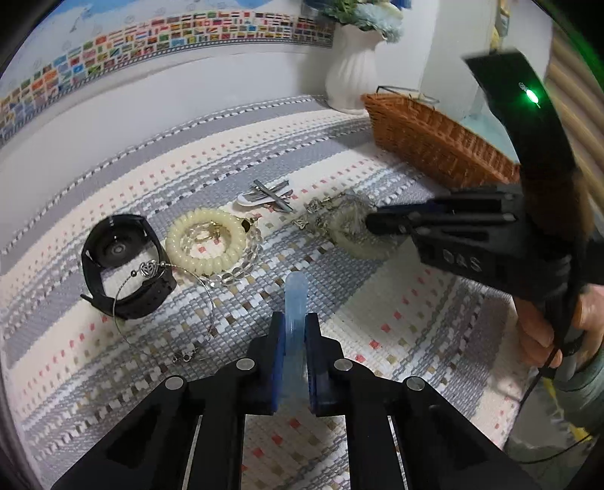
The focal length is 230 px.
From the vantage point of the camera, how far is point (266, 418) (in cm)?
9.7

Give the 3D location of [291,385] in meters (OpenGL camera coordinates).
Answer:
(-0.003, -0.065, -0.107)

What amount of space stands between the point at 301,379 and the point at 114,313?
0.113 m

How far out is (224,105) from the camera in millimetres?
290

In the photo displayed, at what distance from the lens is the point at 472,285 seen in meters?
0.157

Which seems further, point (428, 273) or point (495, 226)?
point (428, 273)

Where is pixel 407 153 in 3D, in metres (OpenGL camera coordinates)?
(0.139, 0.131, -0.247)

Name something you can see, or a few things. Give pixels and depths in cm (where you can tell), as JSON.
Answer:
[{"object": "thin silver necklace", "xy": [166, 302]}, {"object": "cream bead bracelet", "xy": [206, 241]}, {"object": "black watch", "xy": [120, 261], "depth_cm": 13.3}, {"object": "pale blue translucent bangle", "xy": [295, 302]}, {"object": "clear bead bracelet", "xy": [242, 268]}]

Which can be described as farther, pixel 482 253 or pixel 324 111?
pixel 324 111

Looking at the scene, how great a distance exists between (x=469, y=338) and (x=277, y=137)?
0.960 ft

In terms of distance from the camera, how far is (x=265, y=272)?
14.9 centimetres

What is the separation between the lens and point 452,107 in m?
0.585

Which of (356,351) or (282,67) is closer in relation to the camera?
(356,351)

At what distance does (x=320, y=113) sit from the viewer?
0.335 meters

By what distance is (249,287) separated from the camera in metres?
0.142

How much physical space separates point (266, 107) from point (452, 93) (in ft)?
2.489

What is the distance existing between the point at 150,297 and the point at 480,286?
0.249 metres

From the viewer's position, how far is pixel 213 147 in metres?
0.236
